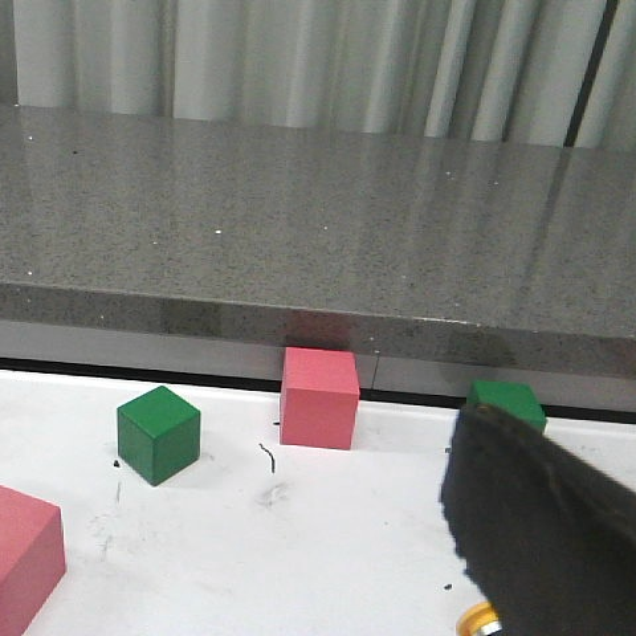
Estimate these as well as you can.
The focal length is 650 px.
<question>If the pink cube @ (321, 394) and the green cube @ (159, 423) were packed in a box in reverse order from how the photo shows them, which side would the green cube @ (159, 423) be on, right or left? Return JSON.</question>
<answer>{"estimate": "right"}</answer>
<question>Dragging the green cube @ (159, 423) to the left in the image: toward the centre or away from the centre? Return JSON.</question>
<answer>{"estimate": "away from the centre"}</answer>
